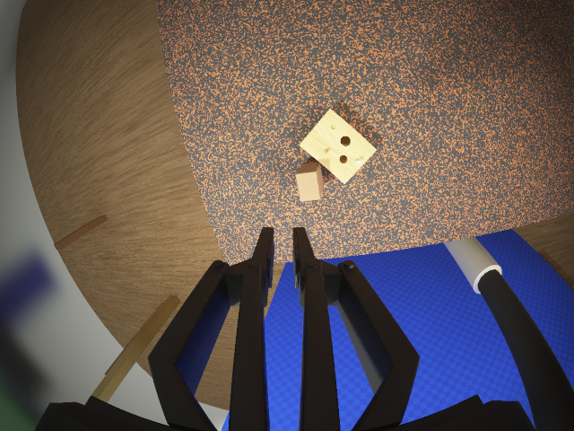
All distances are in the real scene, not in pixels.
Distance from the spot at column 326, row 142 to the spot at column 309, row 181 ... 0.071m
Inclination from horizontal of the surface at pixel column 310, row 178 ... 0 deg
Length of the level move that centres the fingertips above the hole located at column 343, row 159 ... 0.043m
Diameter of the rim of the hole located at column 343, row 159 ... 0.013m
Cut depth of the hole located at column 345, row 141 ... 0.029m
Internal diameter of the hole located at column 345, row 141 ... 0.016m
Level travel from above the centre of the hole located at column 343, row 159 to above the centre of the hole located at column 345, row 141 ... 0.029m
